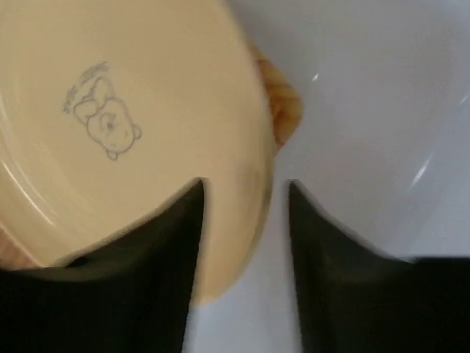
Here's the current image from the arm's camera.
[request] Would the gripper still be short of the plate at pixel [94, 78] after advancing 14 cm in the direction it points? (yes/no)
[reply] no
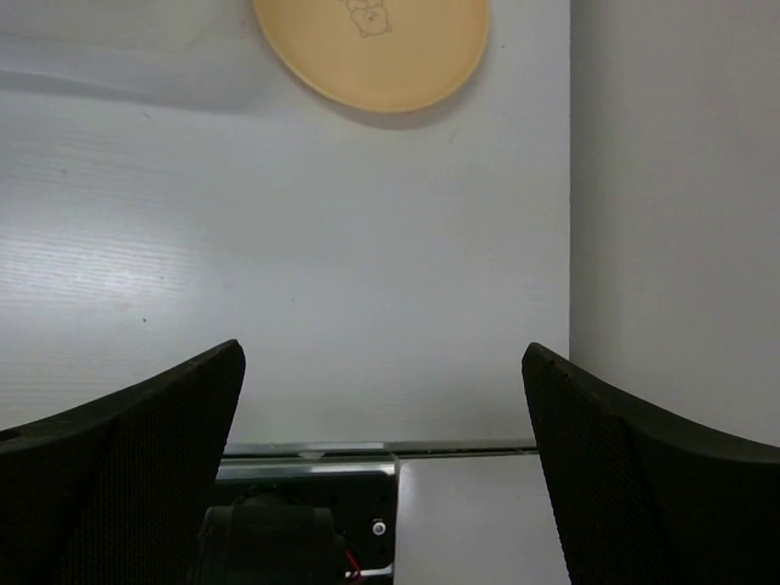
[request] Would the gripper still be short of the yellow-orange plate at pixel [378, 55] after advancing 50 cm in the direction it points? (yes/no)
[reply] no
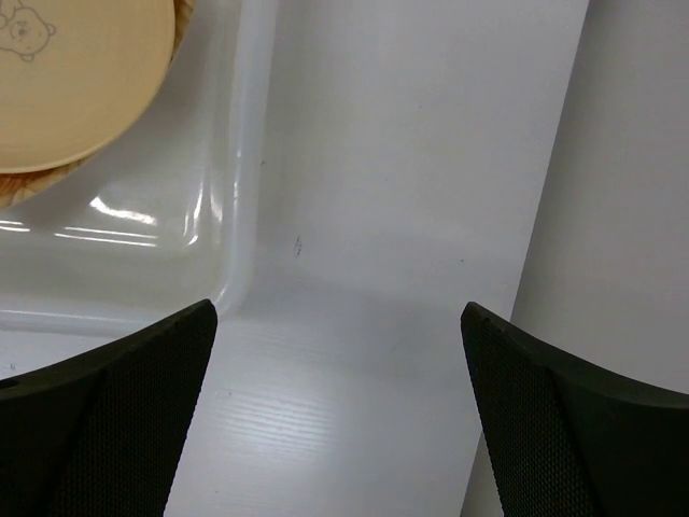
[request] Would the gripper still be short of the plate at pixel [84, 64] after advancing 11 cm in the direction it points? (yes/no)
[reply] yes
